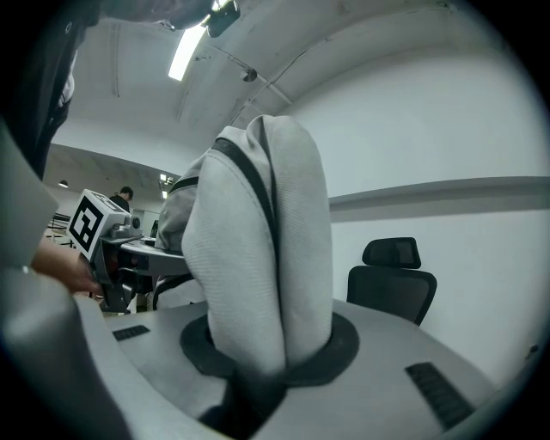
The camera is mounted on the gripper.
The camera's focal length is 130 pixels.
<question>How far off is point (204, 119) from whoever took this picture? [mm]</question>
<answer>Its depth is about 1777 millimeters.</answer>
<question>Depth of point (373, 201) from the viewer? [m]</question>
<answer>Looks like 0.766 meters.</answer>
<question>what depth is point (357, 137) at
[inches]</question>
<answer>29.9 inches, roughly.</answer>
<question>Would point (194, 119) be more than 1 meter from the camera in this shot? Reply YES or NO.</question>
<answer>YES.</answer>
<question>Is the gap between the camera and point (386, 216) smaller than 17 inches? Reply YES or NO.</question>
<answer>NO.</answer>
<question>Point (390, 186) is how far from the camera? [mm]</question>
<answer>I'd estimate 574 millimeters.</answer>
